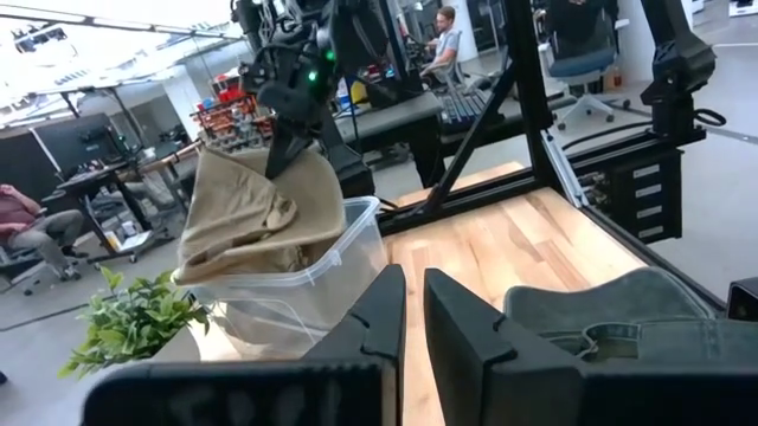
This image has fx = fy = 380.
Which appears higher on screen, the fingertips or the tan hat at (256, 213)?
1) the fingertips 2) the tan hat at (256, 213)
2)
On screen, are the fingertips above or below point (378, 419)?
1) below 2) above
2)
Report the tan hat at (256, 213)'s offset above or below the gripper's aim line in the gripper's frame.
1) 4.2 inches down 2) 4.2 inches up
1)
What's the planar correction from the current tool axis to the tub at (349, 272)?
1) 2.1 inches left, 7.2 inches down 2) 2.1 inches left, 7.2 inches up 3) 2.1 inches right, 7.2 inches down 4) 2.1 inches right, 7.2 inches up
1)
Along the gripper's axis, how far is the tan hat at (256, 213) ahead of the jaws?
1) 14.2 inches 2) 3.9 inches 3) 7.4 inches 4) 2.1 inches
1)
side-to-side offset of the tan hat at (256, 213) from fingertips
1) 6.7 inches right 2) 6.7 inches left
2)
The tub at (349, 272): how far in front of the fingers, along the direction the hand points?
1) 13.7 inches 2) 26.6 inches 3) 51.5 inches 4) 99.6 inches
1)
